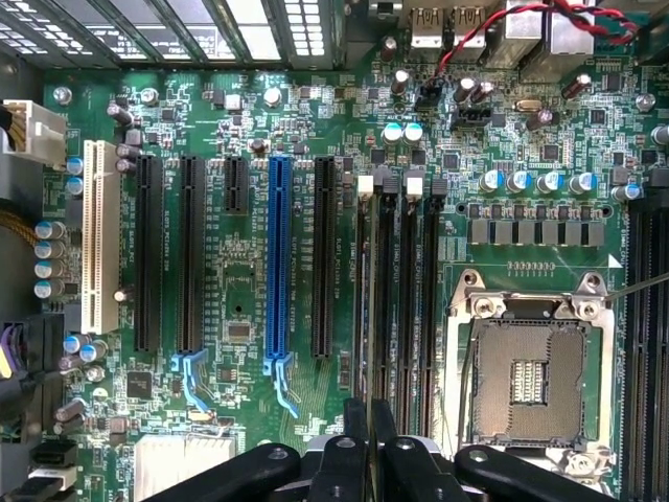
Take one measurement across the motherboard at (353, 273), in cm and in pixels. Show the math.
Actual size ≈ 26.9 cm
Endpoints: (51, 277), (624, 270)
Size in pixels = √((624 - 51)² + (277 - 270)²) = 573 px
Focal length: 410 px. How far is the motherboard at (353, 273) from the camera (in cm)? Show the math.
Distance = focal length × actual size / size in pixels = 410 × 26.9 / 573 = 19.2 cm
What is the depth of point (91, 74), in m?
0.194
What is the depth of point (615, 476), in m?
0.189
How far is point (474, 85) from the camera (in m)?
0.179
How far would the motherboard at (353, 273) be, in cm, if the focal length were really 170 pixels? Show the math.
Distance = focal length × actual size / size in pixels = 170 × 26.9 / 573 = 8.0 cm
